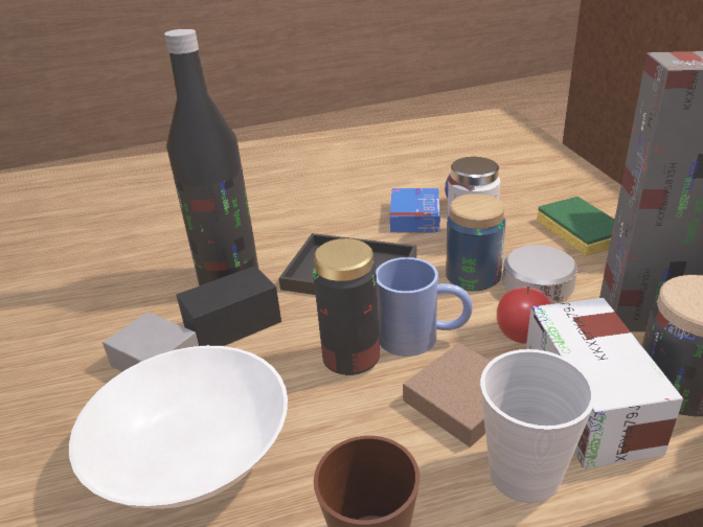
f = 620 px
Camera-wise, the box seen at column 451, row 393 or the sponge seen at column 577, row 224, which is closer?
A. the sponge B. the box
B
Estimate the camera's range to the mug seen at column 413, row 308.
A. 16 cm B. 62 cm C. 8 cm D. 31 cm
B
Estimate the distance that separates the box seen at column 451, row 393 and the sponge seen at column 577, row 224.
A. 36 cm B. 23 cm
A
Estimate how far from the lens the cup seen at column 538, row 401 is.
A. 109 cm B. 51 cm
B
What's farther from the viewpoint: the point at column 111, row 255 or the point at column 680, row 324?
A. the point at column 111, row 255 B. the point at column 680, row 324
A
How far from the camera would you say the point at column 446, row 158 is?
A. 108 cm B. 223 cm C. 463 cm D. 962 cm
A
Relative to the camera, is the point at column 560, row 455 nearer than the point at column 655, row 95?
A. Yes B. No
A
